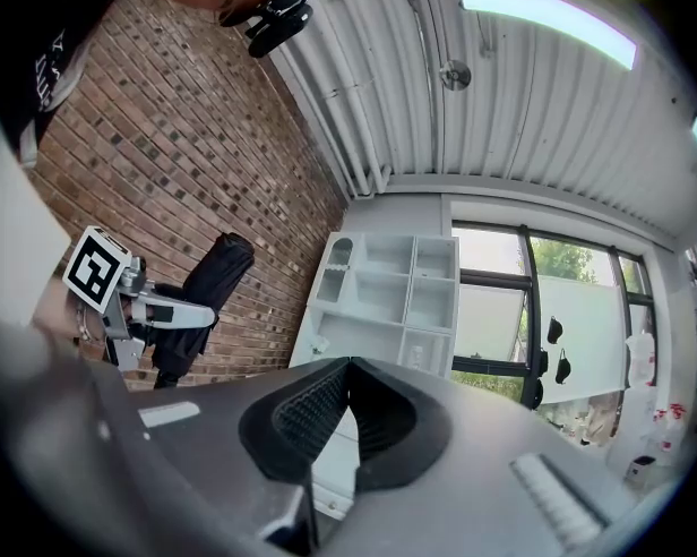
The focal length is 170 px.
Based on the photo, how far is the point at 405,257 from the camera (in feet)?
4.39

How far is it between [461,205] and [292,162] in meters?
1.62

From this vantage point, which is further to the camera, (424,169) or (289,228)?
(424,169)

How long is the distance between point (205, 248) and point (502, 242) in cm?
251.9

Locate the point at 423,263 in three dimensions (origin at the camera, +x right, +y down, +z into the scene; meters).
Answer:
(0.593, -0.120, 1.277)

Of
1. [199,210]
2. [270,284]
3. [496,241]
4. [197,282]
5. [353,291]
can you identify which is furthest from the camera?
[496,241]

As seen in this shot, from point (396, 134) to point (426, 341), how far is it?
1.78 metres

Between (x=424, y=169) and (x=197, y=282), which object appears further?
(x=424, y=169)

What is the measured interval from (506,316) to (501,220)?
1029 millimetres

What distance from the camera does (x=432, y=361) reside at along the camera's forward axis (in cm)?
103.9

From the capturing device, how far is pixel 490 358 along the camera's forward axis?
1234mm

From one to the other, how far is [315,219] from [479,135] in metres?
1.64

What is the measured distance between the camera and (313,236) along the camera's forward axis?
1384 mm

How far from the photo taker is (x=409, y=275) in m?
1.05

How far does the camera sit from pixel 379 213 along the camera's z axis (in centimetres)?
173.2

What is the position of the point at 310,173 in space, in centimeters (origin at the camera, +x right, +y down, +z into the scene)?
(-30.1, -82.2, 120.4)

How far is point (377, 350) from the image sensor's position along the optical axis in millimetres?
1186

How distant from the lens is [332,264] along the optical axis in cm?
127.5

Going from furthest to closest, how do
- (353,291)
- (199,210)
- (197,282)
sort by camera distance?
(353,291), (199,210), (197,282)

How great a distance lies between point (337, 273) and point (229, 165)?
0.93m

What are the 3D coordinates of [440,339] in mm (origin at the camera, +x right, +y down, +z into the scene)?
(639, 425, 1069)

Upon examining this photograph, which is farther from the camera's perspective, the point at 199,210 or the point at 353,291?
the point at 353,291

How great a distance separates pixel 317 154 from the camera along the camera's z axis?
123.1 cm
